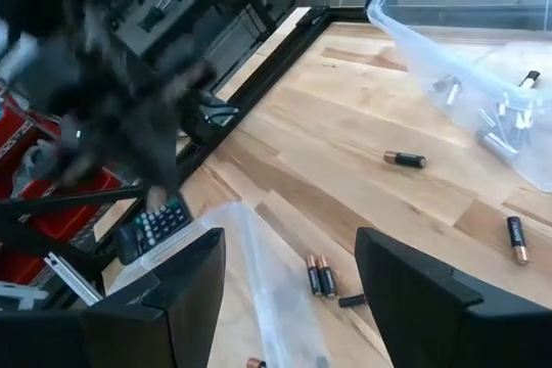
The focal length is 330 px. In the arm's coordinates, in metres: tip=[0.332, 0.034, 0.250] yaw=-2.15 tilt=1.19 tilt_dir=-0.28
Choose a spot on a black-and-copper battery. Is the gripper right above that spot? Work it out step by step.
Black-and-copper battery: at (517, 239)
Where the gripper would land: below the picture
Offset right in the picture ≈ 0.081 m
Offset up in the picture ≈ 0.101 m
Picture right, in the arm's axes = (cos(yaw), sin(yaw)) = (cos(-2.15), sin(-2.15)) = (-0.547, -0.837)
Picture up, in the arm's axes = (-sin(yaw), cos(yaw)) = (0.837, -0.547)
Move = offset right * picture right + offset up * picture up = 0.081 * (-0.547, -0.837) + 0.101 * (0.837, -0.547) = (0.040, -0.123) m
Target = tip + move = (0.332, 0.034) + (0.040, -0.123) = (0.372, -0.089) m
Length of the move = sqrt(0.040^2 + (-0.123)^2) = 0.129 m
Lined up (within 0.02 m)? 0.129 >= 0.02, so no
